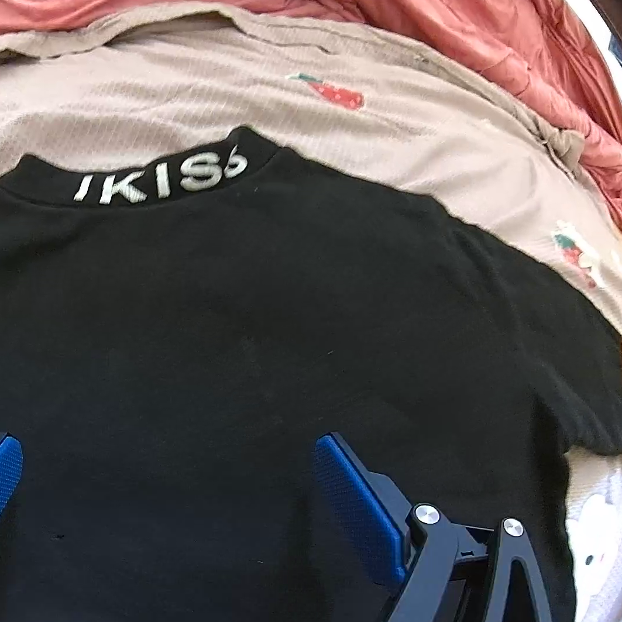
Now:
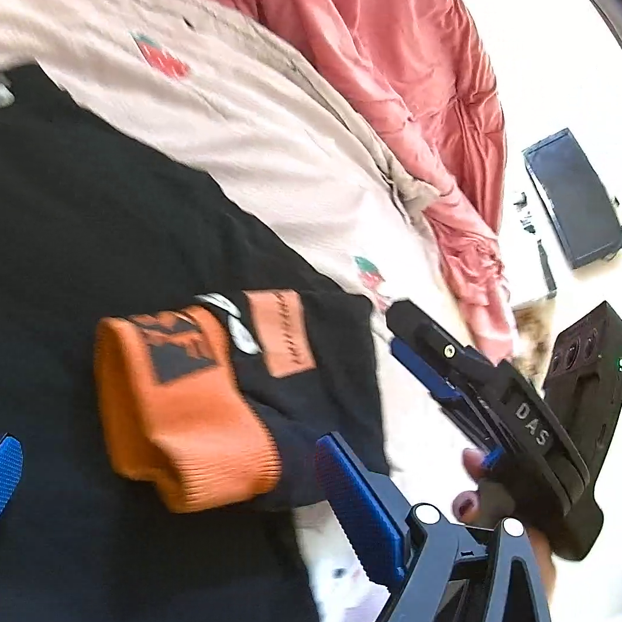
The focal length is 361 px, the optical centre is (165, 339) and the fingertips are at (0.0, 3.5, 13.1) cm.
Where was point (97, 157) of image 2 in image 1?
[349, 207]
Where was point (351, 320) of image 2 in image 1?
[577, 306]
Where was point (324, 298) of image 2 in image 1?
[550, 289]
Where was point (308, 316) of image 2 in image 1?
[543, 311]
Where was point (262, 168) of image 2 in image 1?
[459, 174]
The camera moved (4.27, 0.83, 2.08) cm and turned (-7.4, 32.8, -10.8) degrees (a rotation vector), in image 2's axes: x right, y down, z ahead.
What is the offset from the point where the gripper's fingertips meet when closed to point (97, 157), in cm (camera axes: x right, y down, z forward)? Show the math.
Match in image 1: (349, 207)
Lens distortion: too large to triangulate
Depth by eye ≈ 16.1 cm
Right of the camera ≈ -3.4 cm
Down from the camera ≈ -9.1 cm
Offset = (right, down, depth) − fingertips = (-3.4, -9.1, 16.1) − (0.0, 3.5, 13.1) = (-3.4, -12.6, 3.0) cm
Between the fingers? no
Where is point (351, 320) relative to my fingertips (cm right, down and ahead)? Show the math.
Match in image 1: (577, 306)
Lens distortion: too large to triangulate
Depth by eye ≈ 21.2 cm
Right of the camera ≈ 12.1 cm
Down from the camera ≈ -1.2 cm
Offset = (right, down, depth) − fingertips = (12.1, -1.2, 21.2) − (0.0, 3.5, 13.1) = (12.1, -4.7, 8.1) cm
Between the fingers? no
